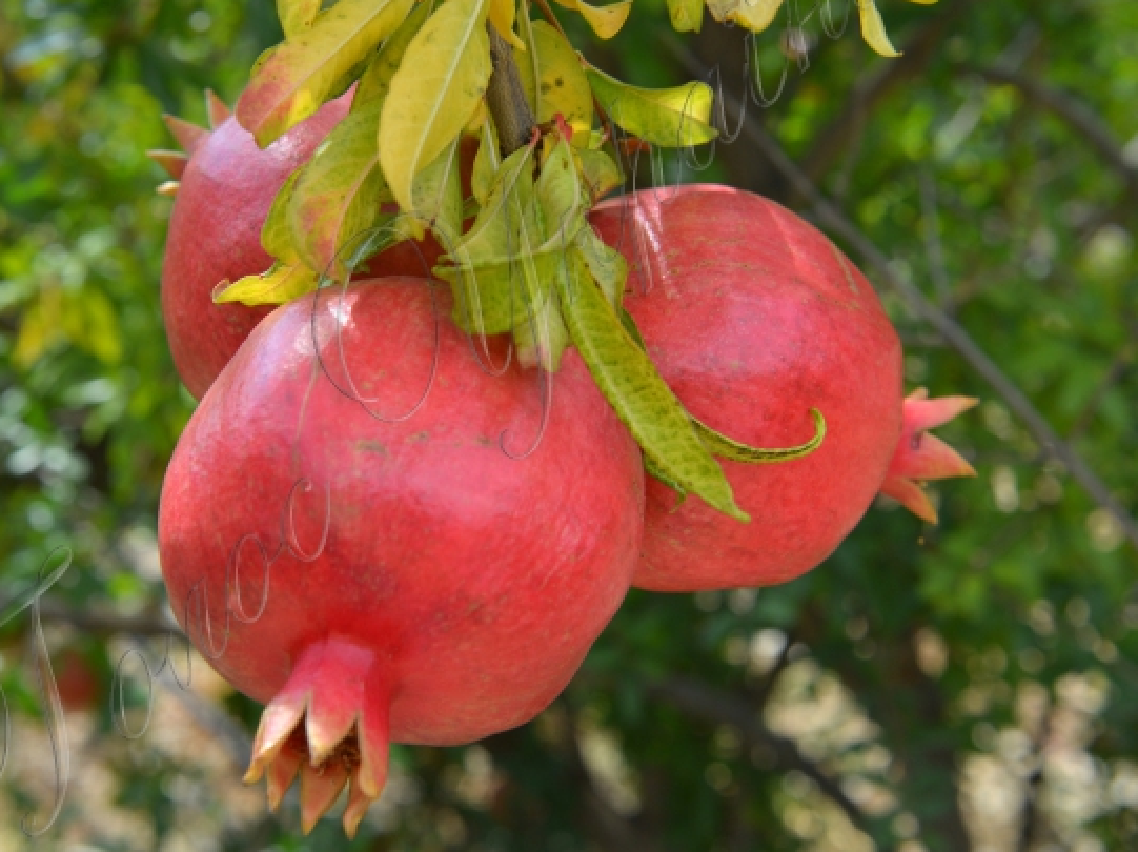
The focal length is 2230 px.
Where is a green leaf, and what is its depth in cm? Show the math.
Position in the image: (642, 394)
Edges: (571, 249), (735, 520)
Apparent size = √((735 - 571)² + (520 - 249)²) = 317 px
Real size ≈ 6.5 cm
Distance = focal length × real size / apparent size = 2230 × 6.5 / 317 = 45.7 cm
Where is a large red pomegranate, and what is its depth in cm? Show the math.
Position in the image: (392, 535)
Edges: (303, 817), (446, 295)
Apparent size = √((446 - 303)² + (817 - 295)²) = 541 px
Real size ≈ 10.9 cm
Distance = focal length × real size / apparent size = 2230 × 10.9 / 541 = 44.9 cm
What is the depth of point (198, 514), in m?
0.459
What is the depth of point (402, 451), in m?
0.443
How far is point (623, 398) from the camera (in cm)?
45.8
